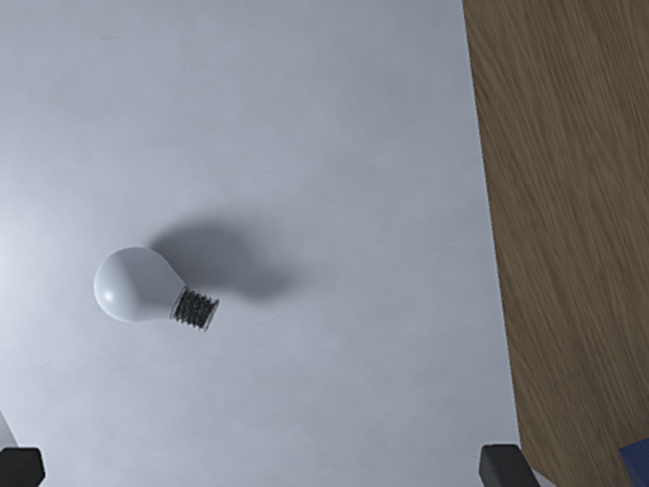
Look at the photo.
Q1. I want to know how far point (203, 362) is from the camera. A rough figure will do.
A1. 39 centimetres.

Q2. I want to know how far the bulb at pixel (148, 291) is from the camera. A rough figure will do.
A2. 32 centimetres.

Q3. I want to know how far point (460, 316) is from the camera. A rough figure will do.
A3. 37 centimetres.

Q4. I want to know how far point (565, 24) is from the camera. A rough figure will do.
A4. 112 centimetres.

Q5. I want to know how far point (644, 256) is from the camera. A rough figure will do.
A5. 128 centimetres.

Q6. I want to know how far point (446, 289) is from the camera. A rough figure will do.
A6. 36 centimetres.

